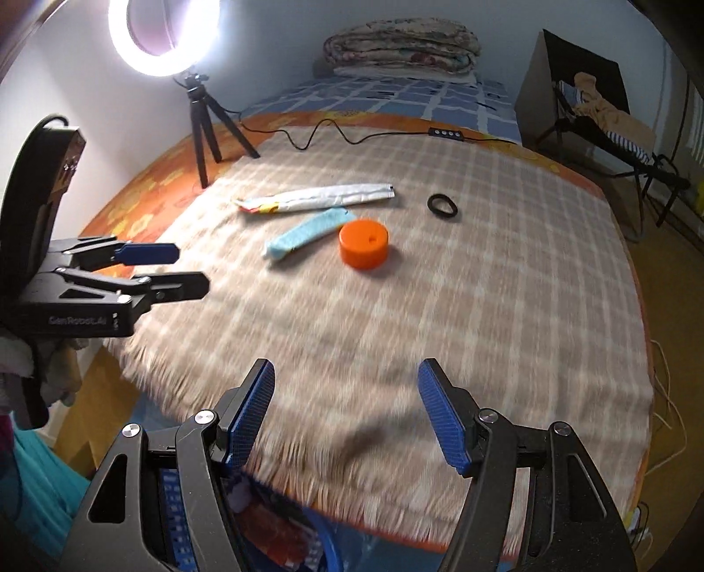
Find the distance between the surface at [144, 280] and the camera.
1: 17 centimetres
2: 8 centimetres
3: 24 centimetres
4: 12 centimetres
4
depth from camera for the surface at [181, 104]
1: 214 centimetres
2: 115 centimetres
3: 62 centimetres
4: 398 centimetres
3
Let me know the depth of the surface at [466, 270].
1: 10 centimetres
2: 15 centimetres
3: 24 centimetres
3
How far is the surface at [185, 99] from me, looking through this camera?
1: 35 centimetres
2: 63 centimetres
2
If I'm looking through this camera, how far away is the surface at [357, 479]?
1: 8 centimetres
2: 15 centimetres
2
